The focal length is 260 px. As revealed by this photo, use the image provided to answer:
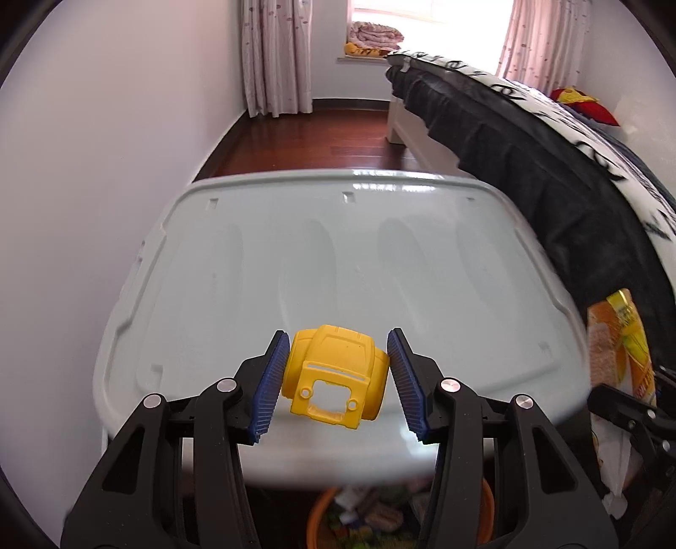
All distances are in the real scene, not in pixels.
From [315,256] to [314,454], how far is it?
22.8cm

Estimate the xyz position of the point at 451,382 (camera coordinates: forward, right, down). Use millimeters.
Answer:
(79, 39, 38)

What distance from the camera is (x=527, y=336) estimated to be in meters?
0.26

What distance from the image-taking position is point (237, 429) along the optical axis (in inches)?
2.48

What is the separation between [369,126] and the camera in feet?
5.05

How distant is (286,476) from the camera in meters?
0.17

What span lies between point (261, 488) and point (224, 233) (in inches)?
12.87

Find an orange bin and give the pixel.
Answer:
[317, 520]

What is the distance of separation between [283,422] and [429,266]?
0.825 feet

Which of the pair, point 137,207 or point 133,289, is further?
point 137,207

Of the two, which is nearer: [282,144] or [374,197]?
[374,197]

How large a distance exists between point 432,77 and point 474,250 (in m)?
0.77

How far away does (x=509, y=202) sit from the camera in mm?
423

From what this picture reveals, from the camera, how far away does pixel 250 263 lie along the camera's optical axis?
316 millimetres

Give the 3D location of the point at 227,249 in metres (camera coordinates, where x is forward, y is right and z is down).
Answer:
(0.330, -0.153, -0.034)

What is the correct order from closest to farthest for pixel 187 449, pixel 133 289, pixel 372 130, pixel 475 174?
pixel 187 449 → pixel 133 289 → pixel 475 174 → pixel 372 130

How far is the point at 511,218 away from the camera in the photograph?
401 millimetres

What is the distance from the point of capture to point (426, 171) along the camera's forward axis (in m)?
0.94
